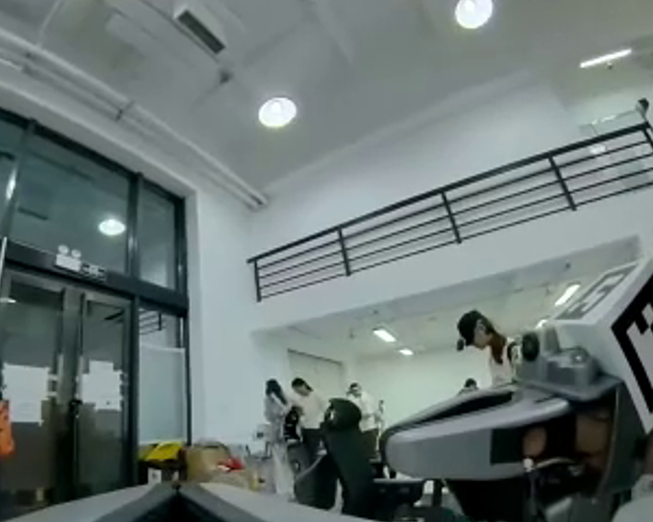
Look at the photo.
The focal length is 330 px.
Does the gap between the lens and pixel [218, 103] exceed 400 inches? No.
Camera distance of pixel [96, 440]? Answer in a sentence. The camera sees pixel [96, 440] at a depth of 237.8 centimeters.
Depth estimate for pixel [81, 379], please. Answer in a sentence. Measured from the camera, pixel [81, 379] is 245.6 centimeters away.
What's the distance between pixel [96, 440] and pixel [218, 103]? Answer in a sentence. A string stretched from pixel [96, 440] to pixel [218, 103] would measure 510.6 centimeters.
